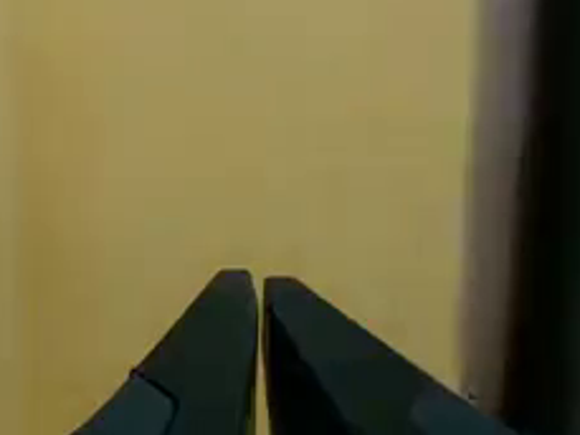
Determine whether point (x=284, y=59) is positioned at a distance of less than 8.4 centimetres from the camera. True or false?

False

Straight-line distance, point (x=234, y=259) to point (x=376, y=367)? Reply in plain English.

roughly 10.2 centimetres

Determine whether point (x=515, y=170) or point (x=234, y=259) is closer to the camera. Reply in plain English.

It's point (x=234, y=259).

In the actual world, point (x=231, y=281) is how far from point (x=284, y=59)? Reply in plain English.

My estimate is 9.4 centimetres.

Point (x=376, y=367) vs point (x=517, y=3): is the first one farther from the camera? True or false?

False

Is the separation between point (x=236, y=304) and the camera under 4 centimetres? True or false?

False

Measure how far point (x=515, y=170) and point (x=236, y=304) are from each other. Reply in plain English.

They're about 12.9 centimetres apart.

In this photo, does point (x=231, y=281) lie less than 24 centimetres from the point the shot was taken from? True or false?

True

